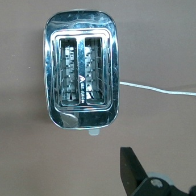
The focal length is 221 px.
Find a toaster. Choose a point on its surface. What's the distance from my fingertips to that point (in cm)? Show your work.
Where the fingertips would meet: pixel (55, 152), depth ≈ 16.4 cm
Toaster: pixel (81, 74), depth ≈ 45.8 cm
Ahead = object depth − fingertip depth = 45.8 − 16.4 = 29.4 cm
Right of the fingertips ≈ 3.6 cm
Down from the fingertips ≈ -5.5 cm
Distance = √(ahead² + right² + down²) = √(29.4² + 3.6² + (-5.5)²) = 30.1 cm
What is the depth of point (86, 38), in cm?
44.9
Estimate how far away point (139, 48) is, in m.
0.63
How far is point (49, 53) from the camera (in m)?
0.45
